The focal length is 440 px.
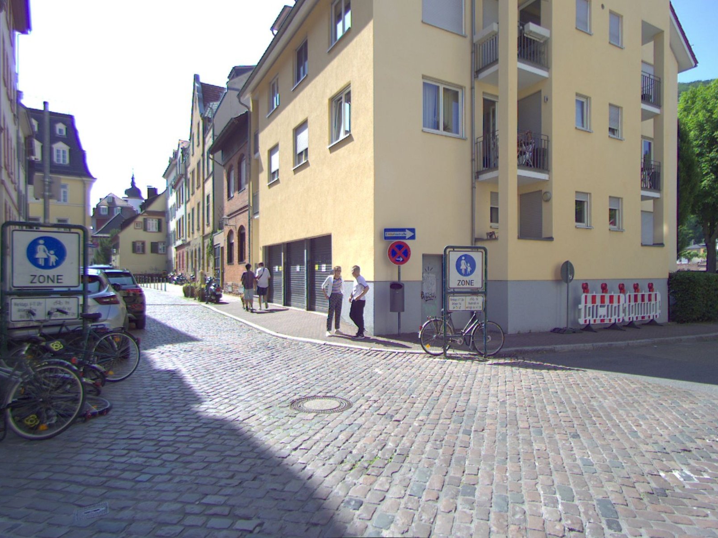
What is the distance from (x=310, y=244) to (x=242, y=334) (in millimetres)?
5052

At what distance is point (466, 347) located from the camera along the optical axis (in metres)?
8.97

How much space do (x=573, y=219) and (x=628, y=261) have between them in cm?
284

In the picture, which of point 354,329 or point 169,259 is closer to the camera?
point 354,329

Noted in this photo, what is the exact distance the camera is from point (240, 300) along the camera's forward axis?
1778 centimetres

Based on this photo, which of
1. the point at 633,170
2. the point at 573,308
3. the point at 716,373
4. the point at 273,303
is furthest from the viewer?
the point at 273,303

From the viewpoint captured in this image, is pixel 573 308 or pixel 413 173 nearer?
pixel 413 173

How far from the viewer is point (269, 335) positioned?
35.3ft

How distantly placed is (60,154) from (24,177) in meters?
8.13

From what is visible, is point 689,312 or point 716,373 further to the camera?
point 689,312

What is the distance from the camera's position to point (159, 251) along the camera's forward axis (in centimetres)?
6036

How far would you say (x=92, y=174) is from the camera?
133 feet

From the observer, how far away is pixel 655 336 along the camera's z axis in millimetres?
11065

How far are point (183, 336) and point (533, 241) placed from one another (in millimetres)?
9065

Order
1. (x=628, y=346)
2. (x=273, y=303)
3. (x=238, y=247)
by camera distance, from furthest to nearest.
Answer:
(x=238, y=247) → (x=273, y=303) → (x=628, y=346)

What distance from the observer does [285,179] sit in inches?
653

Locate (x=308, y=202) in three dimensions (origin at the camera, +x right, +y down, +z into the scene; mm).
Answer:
(-1638, -2086, 14584)

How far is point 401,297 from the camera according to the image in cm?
1134

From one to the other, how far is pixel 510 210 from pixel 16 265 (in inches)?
398

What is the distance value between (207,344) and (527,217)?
936 cm

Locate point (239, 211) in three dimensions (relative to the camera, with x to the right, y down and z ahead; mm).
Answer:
(-6113, -2840, 23088)

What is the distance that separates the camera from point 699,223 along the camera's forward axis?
125 feet

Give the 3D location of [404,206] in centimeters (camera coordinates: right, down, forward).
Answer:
(117, -155, 1132)
